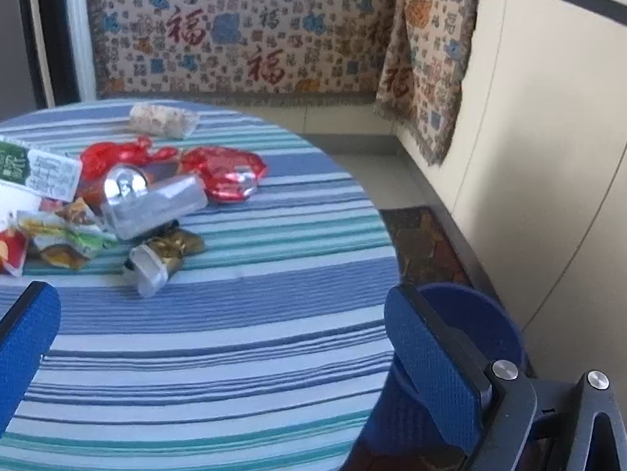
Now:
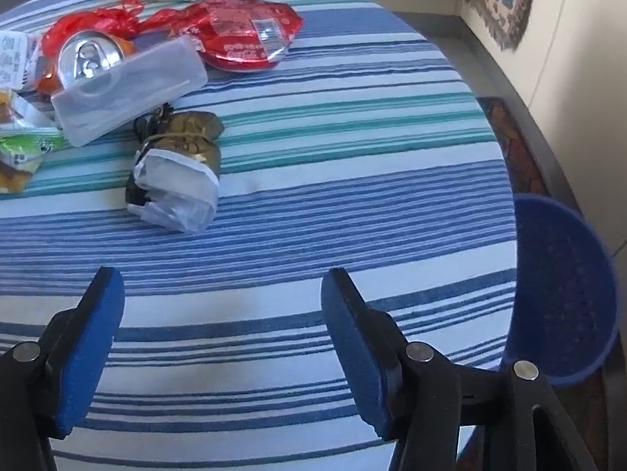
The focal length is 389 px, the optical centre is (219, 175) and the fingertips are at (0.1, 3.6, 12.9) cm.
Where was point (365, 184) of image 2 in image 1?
[307, 273]
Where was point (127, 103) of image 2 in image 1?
[150, 217]
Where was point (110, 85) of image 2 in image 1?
[139, 204]
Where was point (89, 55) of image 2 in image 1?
[125, 182]
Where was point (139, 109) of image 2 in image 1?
[159, 222]
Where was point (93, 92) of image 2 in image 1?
[129, 207]
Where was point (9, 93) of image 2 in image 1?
[81, 205]
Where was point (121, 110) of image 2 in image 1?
[147, 221]
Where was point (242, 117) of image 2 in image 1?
[229, 232]
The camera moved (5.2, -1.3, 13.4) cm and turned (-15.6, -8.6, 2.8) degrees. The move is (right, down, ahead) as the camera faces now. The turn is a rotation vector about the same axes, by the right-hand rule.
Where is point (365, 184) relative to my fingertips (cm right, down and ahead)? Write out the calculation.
In image 1: (307, 273)
Lens distortion: too large to triangulate
Depth ≈ 19.0 cm
Right of the camera ≈ 7.5 cm
Down from the camera ≈ 0.5 cm
From the fingertips = (right, down, depth) - fingertips = (7.5, 0.5, 19.0) - (0.1, 3.6, 12.9) = (7.4, -3.1, 6.1) cm
If I closed now, would that point be between the fingertips? no
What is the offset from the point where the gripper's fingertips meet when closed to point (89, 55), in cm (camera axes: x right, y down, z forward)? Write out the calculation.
In image 1: (125, 182)
Lens distortion: too large to triangulate
Depth ≈ 24.9 cm
Right of the camera ≈ -9.0 cm
Down from the camera ≈ -8.3 cm
From the fingertips = (right, down, depth) - fingertips = (-9.0, -8.3, 24.9) - (0.1, 3.6, 12.9) = (-9.1, -11.9, 12.0) cm
If I closed now, would that point be between the fingertips? no
